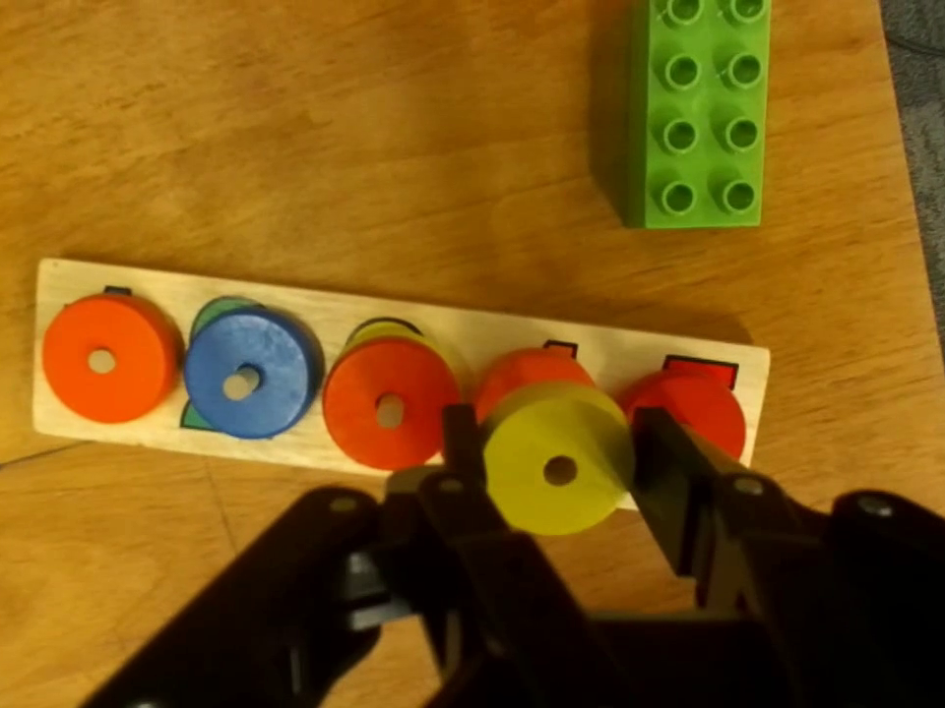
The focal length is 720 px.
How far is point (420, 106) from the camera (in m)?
0.21
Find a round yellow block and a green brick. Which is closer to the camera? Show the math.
Round yellow block: at (557, 445), depth: about 16.1 cm
Green brick: at (702, 37), depth: about 18.9 cm
Comparison: 16.1 < 18.9
Answer: round yellow block
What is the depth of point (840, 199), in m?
0.21
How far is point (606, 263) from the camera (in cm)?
21.8
